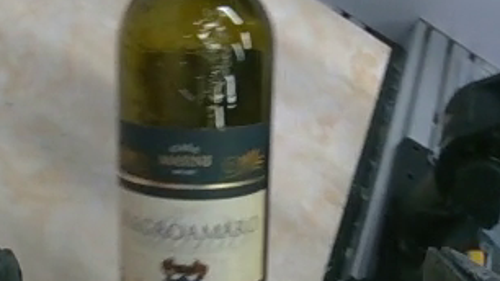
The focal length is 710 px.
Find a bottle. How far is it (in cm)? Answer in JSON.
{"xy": [193, 28], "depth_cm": 30.2}
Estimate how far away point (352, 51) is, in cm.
71.9
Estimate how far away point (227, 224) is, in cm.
32.1
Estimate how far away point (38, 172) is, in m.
0.473
